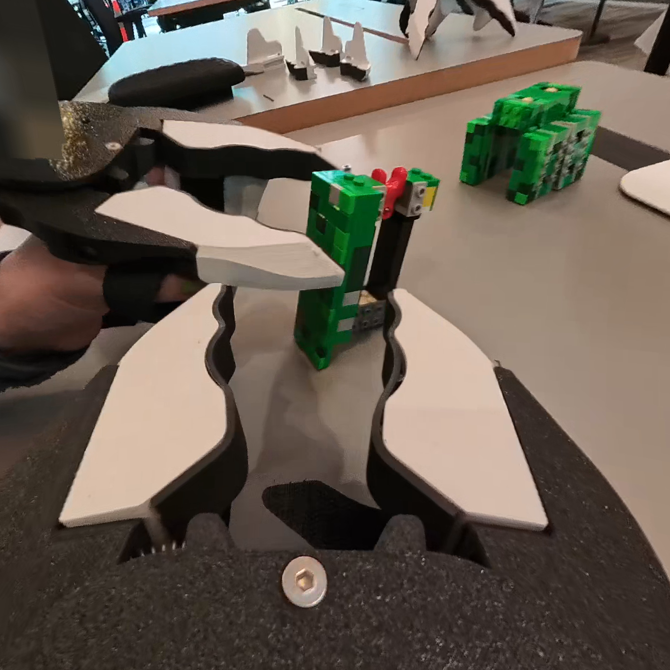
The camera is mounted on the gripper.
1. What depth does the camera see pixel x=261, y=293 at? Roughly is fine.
26 centimetres.
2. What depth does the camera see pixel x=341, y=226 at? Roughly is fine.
16 centimetres.
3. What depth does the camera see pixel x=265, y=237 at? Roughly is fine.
14 centimetres.
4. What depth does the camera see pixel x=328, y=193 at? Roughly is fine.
16 centimetres.
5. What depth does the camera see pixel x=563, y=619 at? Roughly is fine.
5 centimetres.
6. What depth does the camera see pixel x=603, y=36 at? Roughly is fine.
295 centimetres.
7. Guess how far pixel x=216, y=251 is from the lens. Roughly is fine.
13 centimetres.
